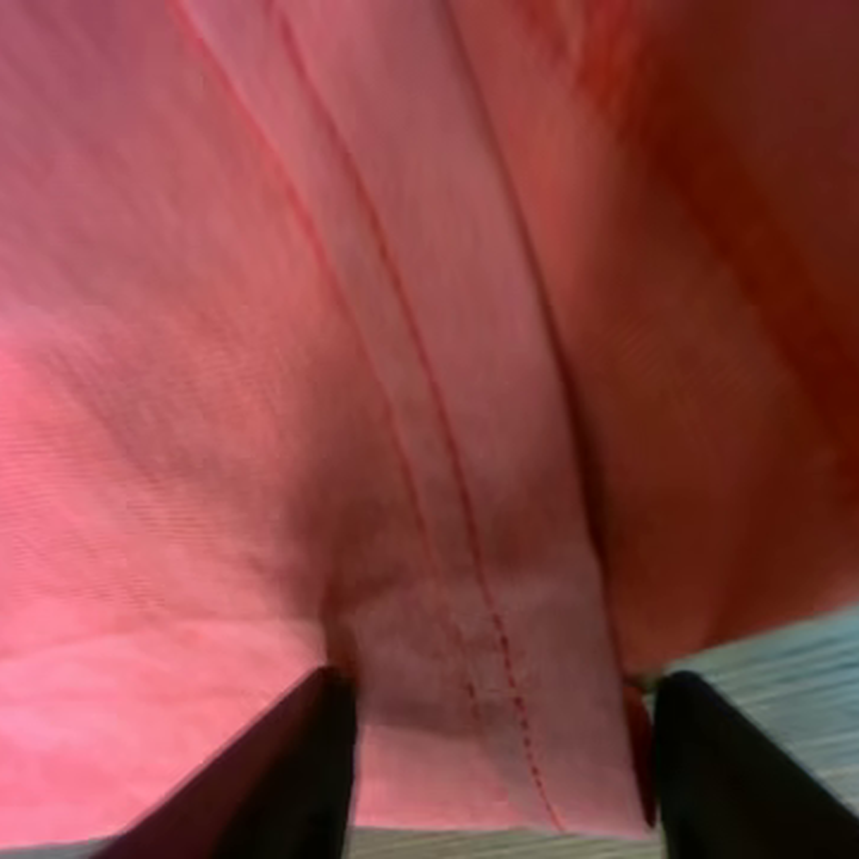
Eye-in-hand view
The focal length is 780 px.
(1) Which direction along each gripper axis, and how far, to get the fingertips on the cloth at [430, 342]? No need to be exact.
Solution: 0 inches left, 2 inches up, 0 inches forward.
